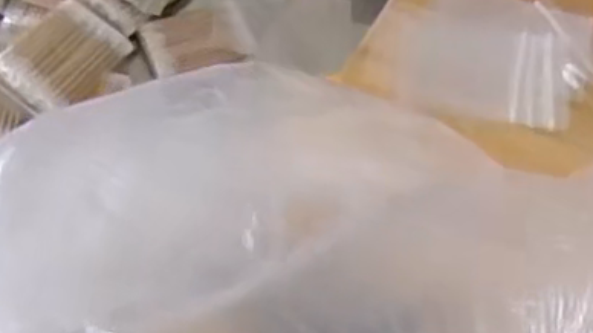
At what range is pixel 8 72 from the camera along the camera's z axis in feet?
1.87

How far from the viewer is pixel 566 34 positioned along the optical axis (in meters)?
0.60

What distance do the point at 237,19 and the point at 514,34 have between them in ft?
0.60

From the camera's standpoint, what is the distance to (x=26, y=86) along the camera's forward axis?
1.865 feet

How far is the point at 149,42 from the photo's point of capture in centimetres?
61.6

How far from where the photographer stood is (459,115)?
0.56 meters

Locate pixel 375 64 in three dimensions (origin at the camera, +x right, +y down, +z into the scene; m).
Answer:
(0.048, -0.063, 0.570)

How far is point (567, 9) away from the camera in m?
0.62

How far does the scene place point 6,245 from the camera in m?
0.25

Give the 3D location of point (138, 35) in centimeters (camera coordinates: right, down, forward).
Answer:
(-11.0, -9.0, 61.7)

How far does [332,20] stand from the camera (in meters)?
0.67

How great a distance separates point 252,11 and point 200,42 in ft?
0.15

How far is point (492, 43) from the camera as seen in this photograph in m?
0.59

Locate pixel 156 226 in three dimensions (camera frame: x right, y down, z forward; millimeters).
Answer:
(-44, 19, 281)
